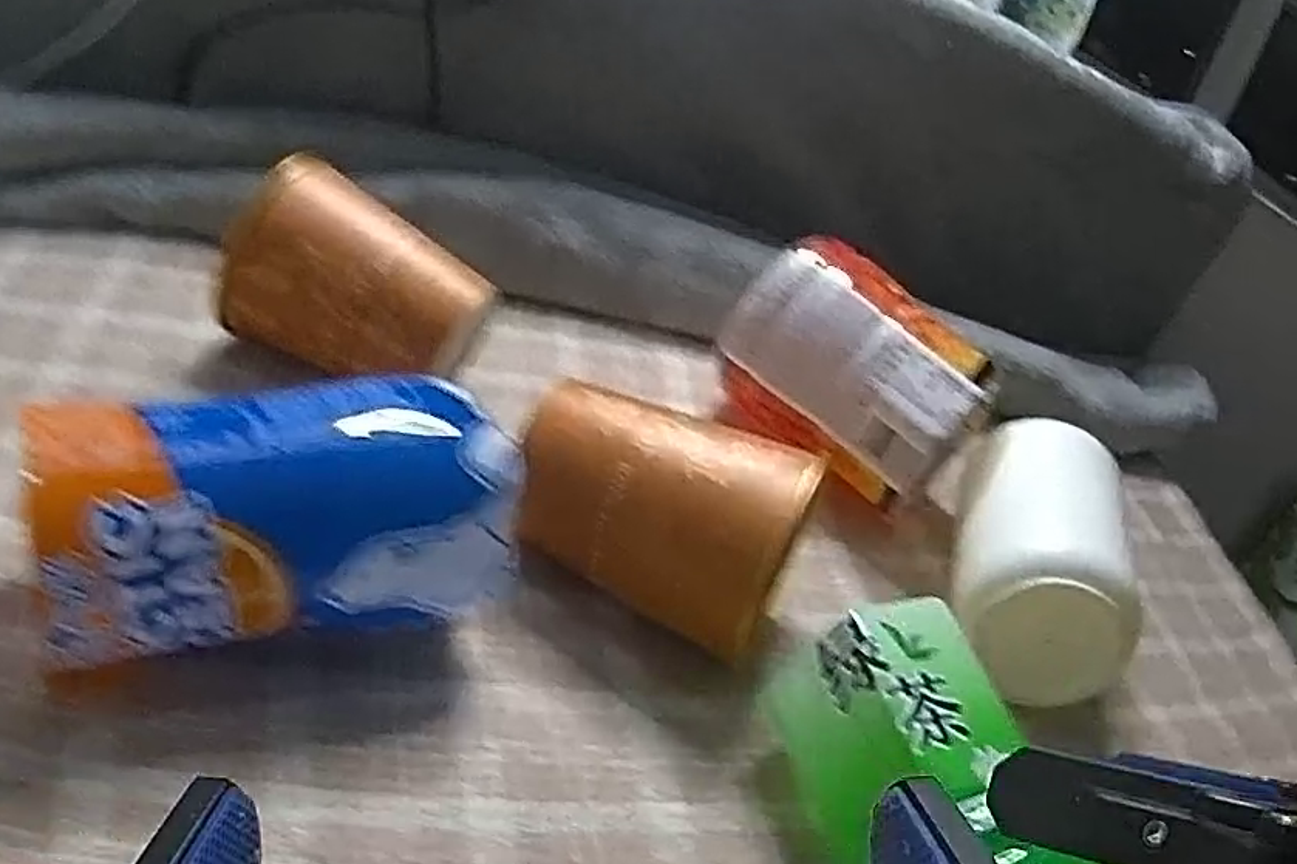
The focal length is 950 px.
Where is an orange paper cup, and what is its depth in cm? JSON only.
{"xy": [674, 509], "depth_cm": 25.9}
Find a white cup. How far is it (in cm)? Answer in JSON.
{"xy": [1044, 564], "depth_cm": 28.2}
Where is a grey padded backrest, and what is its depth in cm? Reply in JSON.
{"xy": [708, 56], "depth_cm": 40.2}
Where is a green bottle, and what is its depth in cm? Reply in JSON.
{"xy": [889, 697], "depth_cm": 22.1}
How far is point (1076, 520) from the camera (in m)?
0.293
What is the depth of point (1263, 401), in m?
0.591
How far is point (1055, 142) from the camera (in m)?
0.442
